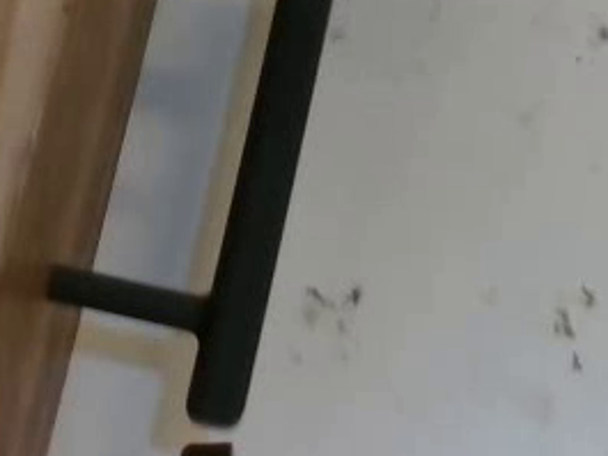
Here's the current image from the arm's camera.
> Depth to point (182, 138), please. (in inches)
It's 17.2 inches away.
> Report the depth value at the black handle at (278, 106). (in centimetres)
Close to 36.3 centimetres.
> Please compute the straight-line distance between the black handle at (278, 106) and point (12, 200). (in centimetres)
I get 8.4 centimetres.
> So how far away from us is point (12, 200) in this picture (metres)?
It's 0.308 metres away.
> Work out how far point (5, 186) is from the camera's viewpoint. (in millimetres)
I'd estimate 308 millimetres.
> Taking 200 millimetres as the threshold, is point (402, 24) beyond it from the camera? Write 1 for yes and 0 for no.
1
